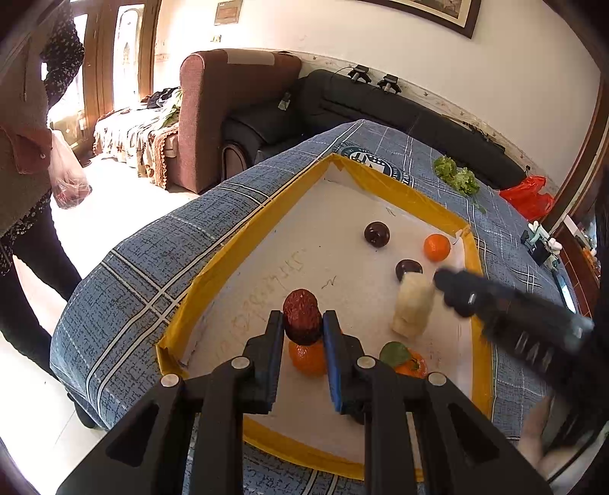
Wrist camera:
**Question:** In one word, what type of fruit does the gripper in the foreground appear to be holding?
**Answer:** Date

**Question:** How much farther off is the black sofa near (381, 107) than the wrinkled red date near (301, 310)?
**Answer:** Just about 111.0cm.

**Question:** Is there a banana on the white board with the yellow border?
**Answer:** No, there is not.

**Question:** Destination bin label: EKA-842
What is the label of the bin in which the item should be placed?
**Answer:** The item should be placed in the bin labelled EKA-842.

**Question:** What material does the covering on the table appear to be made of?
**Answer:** Blue patterned fabric

